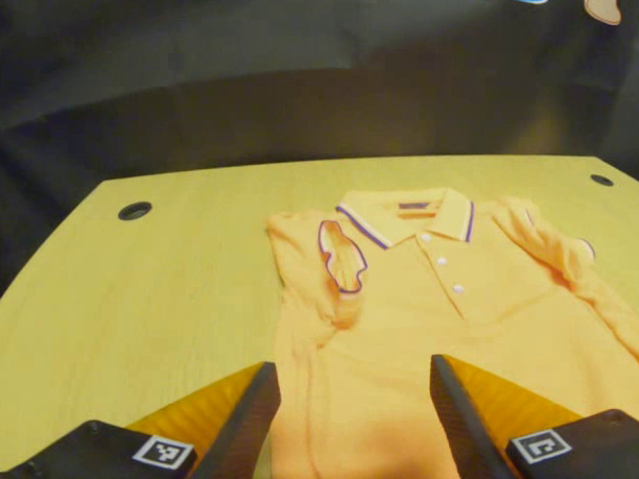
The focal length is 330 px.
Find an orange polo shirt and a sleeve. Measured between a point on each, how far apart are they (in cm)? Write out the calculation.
Orange polo shirt: pixel (428, 272), depth ≈ 33.6 cm
Sleeve: pixel (316, 255), depth ≈ 34.3 cm
Difference across the image ≈ 11.8 cm
Depth difference = 34.3 − 33.6 = 0.7 cm
Straight-line distance = √(difference across the image² + depth difference²) = √(11.8² + 0.7²) = 11.8 cm
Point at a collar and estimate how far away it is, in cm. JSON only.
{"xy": [373, 208], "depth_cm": 43.3}
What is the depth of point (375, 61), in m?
0.508
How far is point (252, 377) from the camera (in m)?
0.123
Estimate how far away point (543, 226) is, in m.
0.355
